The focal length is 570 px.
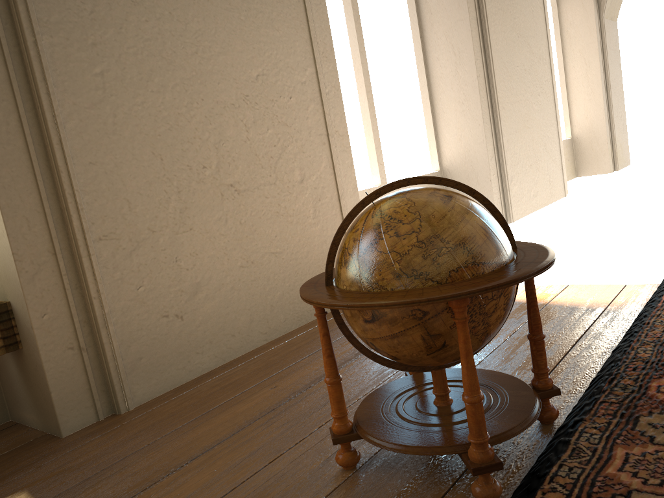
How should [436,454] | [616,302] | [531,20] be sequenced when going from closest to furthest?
[436,454] < [616,302] < [531,20]

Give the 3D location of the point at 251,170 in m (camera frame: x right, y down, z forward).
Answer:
(-0.78, -0.87, 5.54)

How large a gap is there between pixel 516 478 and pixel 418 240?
1208 millimetres

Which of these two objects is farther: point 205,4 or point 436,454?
point 205,4

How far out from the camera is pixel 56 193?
4.18 m

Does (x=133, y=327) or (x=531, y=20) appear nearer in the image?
(x=133, y=327)

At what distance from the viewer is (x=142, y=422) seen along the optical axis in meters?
4.18

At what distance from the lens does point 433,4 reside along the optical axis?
9.83 m

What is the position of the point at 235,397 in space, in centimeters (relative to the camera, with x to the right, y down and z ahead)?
(-73, 103, 434)

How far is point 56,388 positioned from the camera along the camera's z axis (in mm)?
4139

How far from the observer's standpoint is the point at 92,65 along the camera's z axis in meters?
4.34

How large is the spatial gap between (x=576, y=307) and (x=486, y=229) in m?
2.79

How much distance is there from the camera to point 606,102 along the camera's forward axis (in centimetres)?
1589

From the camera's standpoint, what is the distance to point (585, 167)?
16.4 meters

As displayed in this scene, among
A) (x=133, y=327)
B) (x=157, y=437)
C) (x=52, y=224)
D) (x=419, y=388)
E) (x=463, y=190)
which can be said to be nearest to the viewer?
(x=463, y=190)

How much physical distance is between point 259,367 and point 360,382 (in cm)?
111

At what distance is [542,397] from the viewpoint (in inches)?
120

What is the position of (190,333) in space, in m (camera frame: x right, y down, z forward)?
(-1.22, 0.63, 4.93)

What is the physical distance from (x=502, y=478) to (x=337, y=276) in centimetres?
123

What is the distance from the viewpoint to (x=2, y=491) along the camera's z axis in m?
3.50

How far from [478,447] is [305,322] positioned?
3.69m

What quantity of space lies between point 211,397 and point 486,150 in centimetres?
716

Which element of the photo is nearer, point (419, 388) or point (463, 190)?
point (463, 190)
